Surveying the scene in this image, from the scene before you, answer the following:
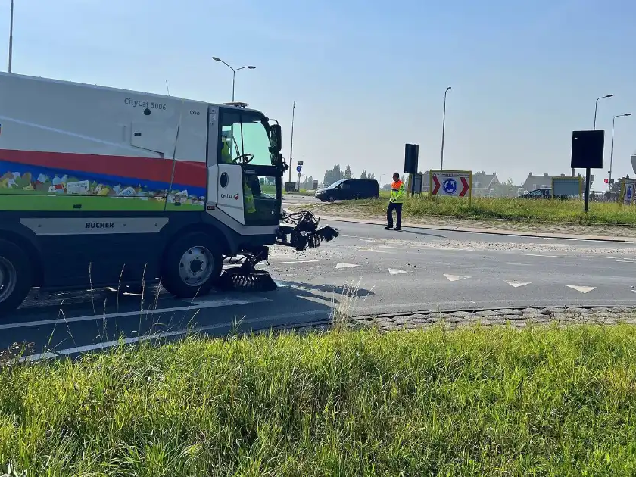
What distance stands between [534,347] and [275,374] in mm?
2540

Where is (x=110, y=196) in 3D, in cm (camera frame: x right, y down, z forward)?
(-260, -52, 824)

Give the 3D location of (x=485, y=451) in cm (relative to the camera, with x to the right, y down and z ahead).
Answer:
(92, 117, 362)

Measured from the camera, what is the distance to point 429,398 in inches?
173

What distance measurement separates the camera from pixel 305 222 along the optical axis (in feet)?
36.7

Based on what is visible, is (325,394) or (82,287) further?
(82,287)

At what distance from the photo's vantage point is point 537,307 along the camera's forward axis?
920 centimetres

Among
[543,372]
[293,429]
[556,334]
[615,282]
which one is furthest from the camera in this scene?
[615,282]

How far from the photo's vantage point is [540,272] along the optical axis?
12831 millimetres

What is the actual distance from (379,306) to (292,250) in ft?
22.3

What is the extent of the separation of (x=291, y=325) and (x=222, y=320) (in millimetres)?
869

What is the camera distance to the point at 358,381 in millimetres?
4587

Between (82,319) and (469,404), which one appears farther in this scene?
(82,319)

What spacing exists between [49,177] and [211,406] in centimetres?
488

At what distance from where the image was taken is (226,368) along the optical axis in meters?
4.50

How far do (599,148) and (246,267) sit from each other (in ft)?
69.2

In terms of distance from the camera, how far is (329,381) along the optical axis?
177 inches

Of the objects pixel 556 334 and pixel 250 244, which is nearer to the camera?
pixel 556 334

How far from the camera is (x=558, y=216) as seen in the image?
27242mm

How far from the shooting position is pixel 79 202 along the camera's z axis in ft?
26.2

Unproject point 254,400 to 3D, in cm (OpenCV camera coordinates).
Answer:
(-40, 100, 409)

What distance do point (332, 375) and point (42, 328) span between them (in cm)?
392

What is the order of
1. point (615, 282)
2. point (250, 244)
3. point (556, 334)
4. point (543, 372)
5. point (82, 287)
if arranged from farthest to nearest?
point (615, 282), point (250, 244), point (82, 287), point (556, 334), point (543, 372)
